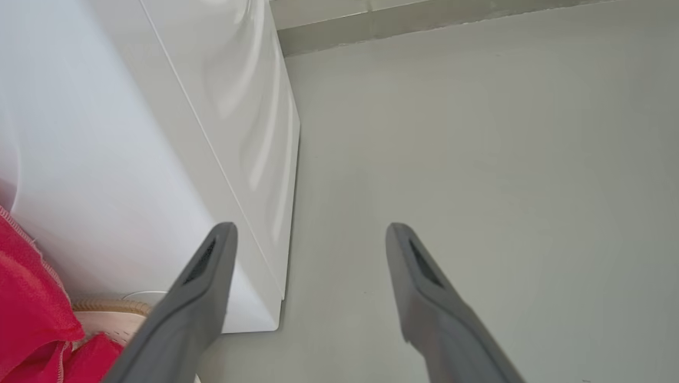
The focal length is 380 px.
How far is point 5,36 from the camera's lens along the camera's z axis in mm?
188

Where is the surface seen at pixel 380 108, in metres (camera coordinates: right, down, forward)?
(0.081, -0.169, 0.793)

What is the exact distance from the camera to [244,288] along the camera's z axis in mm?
368

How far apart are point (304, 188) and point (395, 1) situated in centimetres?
62.9

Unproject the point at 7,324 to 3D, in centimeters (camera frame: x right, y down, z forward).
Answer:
(-29.5, 11.8, 29.6)

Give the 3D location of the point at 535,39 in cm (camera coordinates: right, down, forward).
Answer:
(43.5, -33.9, 89.5)

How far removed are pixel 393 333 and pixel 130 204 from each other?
324mm

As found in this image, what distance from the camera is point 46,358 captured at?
33.8 cm

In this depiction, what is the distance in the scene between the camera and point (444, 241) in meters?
0.535

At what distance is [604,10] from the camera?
94.3 cm

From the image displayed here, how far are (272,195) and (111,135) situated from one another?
0.263 meters

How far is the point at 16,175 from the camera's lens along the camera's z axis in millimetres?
262

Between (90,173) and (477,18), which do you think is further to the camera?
(477,18)

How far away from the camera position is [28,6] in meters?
0.178

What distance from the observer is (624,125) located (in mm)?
649

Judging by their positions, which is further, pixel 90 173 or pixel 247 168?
pixel 247 168

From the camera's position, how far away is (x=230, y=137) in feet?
1.174

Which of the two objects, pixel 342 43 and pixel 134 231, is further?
pixel 342 43

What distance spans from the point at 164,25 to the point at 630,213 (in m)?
0.591

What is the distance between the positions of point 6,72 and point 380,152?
0.556 metres

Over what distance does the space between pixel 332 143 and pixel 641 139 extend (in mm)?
490

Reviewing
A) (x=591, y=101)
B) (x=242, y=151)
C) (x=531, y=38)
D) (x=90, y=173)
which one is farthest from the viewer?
(x=531, y=38)

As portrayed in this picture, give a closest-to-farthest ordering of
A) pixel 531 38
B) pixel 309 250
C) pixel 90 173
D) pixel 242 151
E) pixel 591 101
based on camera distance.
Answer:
pixel 90 173 < pixel 242 151 < pixel 309 250 < pixel 591 101 < pixel 531 38
